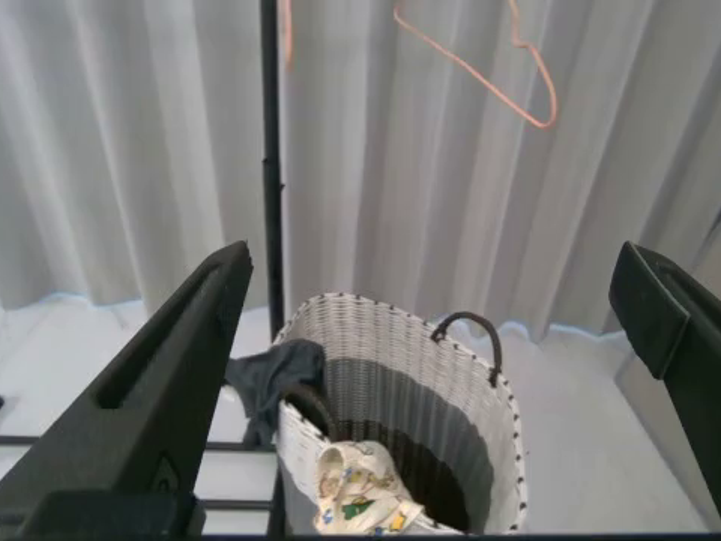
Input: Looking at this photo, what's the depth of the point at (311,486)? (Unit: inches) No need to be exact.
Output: About 27 in from the camera.
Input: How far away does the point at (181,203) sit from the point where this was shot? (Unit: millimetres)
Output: It's about 1396 mm away.
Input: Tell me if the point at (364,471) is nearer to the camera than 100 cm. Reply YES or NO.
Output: YES
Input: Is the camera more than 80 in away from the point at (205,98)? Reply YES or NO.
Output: NO
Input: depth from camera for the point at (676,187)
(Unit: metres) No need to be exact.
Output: Depth: 1.28 m.
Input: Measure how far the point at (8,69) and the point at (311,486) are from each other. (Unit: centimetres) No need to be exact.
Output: Approximately 121 cm.
